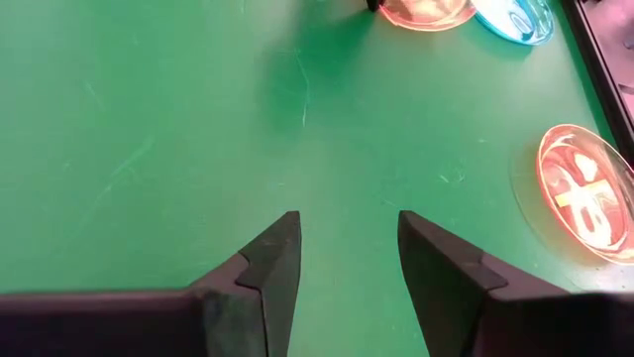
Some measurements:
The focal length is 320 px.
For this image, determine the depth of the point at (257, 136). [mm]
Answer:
approximately 257 millimetres
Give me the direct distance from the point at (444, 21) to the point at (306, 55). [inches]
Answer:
approximately 8.2 inches
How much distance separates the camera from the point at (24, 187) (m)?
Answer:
approximately 0.194 metres
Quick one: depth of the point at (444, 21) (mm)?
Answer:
approximately 396 millimetres
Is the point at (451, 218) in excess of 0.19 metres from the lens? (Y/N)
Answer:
Y
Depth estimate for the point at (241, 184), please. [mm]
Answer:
approximately 238 millimetres
